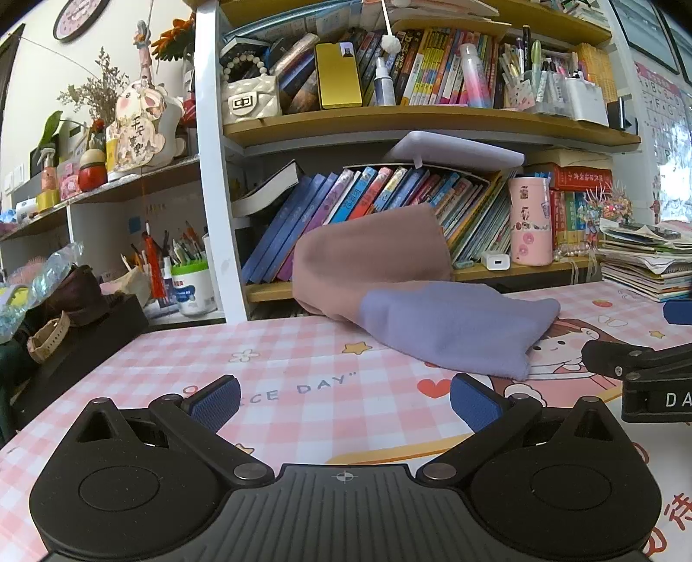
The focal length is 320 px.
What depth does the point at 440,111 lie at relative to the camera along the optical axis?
0.458 meters

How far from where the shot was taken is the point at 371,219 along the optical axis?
1.530ft

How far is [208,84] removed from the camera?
0.410 m

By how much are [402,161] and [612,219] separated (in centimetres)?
49.3

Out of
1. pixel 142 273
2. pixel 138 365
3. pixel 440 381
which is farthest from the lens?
pixel 142 273

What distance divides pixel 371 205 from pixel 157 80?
25.26 inches

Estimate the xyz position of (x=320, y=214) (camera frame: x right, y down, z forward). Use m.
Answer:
(-0.046, -0.152, 0.566)

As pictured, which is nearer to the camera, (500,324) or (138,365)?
(500,324)

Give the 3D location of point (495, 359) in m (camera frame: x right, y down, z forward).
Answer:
(0.138, 0.056, 0.274)

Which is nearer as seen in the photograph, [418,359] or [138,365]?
[418,359]

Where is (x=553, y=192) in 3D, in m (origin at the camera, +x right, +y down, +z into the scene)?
(0.435, -0.226, 0.550)

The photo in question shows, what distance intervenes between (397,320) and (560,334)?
0.208m

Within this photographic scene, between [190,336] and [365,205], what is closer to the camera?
[190,336]

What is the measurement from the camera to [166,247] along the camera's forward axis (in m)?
0.669

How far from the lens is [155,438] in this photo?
3.06 inches

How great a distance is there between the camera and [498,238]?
57.6 centimetres

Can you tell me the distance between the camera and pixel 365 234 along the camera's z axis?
1.524ft

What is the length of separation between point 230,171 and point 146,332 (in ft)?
1.124

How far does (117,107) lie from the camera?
1.356 ft

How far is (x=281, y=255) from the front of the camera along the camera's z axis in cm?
58.2

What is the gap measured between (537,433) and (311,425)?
19.7cm

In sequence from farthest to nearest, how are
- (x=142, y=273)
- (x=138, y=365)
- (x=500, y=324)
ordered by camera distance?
1. (x=142, y=273)
2. (x=138, y=365)
3. (x=500, y=324)

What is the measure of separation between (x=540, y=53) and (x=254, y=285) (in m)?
0.715
